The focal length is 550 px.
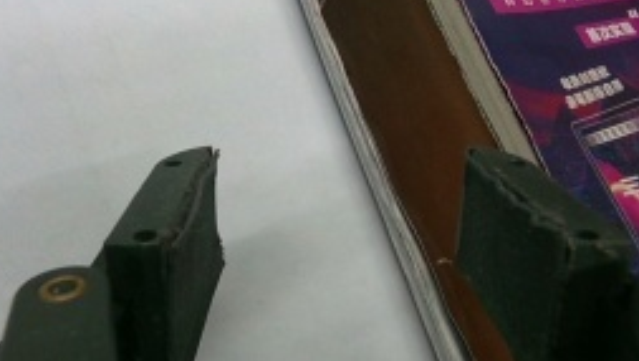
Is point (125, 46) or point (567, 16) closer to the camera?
point (125, 46)

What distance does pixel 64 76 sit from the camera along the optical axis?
139 mm

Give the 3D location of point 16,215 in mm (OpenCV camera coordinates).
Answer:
(-68, 8, 120)

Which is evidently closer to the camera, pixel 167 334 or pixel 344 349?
pixel 167 334

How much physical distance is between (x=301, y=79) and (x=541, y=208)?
3.97 inches

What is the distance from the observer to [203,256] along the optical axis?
90 millimetres

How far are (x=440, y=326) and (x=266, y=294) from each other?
4.3 centimetres

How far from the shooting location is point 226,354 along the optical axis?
12.3 cm

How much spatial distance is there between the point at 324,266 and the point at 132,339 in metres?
0.074

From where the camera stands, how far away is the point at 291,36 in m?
0.174

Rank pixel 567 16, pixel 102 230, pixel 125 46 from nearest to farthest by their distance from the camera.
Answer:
pixel 102 230 → pixel 125 46 → pixel 567 16

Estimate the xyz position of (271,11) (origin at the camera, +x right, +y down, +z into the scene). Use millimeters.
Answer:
(-16, -55, 176)

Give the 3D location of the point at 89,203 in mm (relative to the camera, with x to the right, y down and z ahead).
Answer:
(-54, 5, 127)

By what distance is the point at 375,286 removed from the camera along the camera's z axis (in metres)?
0.144

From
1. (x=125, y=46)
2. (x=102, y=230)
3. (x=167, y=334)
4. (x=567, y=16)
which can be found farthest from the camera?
(x=567, y=16)

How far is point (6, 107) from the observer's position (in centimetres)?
13.0

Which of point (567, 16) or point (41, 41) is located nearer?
point (41, 41)

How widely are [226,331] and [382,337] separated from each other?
0.129 ft

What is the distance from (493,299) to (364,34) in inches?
4.28

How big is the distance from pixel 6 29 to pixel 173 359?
0.367 ft

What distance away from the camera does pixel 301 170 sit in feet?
0.501

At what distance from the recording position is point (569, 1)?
0.208 meters

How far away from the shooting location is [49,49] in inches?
5.56
